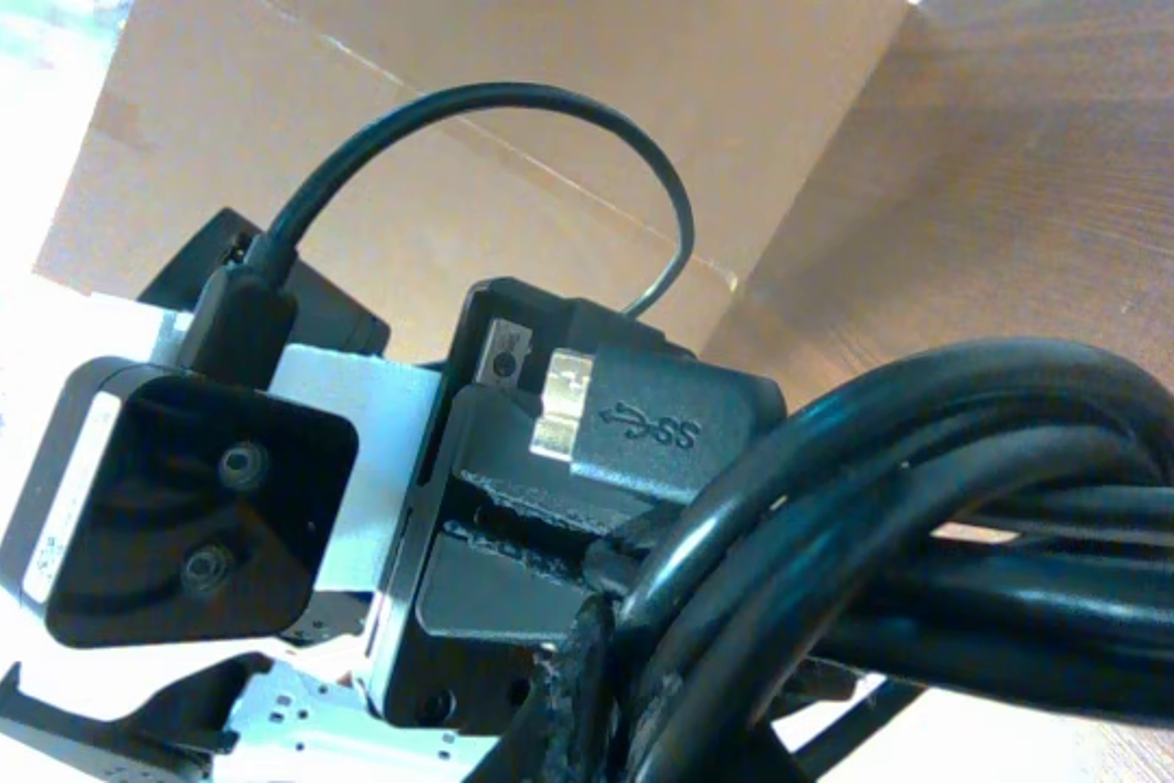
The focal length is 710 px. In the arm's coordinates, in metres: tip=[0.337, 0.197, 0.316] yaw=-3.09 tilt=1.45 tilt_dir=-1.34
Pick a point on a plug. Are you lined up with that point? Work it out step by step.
Plug: at (653, 420)
Spot straight below the gripper: right of the picture
Error right in the picture ≈ 0.013 m, after correcting for the viewing angle (in raw pixels, the point is left of the landing spot)
Error up in the picture ≈ 0.030 m
Picture right, in the arm's axes = (cos(yaw), sin(yaw)) = (cos(-3.09), sin(-3.09)) = (-0.999, -0.052)
Picture up, in the arm's axes = (-sin(yaw), cos(yaw)) = (0.052, -0.999)
Move = error right × picture right + error up × picture up = 0.013 × (-0.999, -0.052) + 0.030 × (0.052, -0.999) = (-0.011, -0.031) m
Target = tip + move = (0.337, 0.197) + (-0.011, -0.031) = (0.326, 0.166) m
Length of the move = √((-0.011)² + (-0.031)²) = 0.033 m
Lined up (within 0.02 m)? 0.033 ≥ 0.02, so no
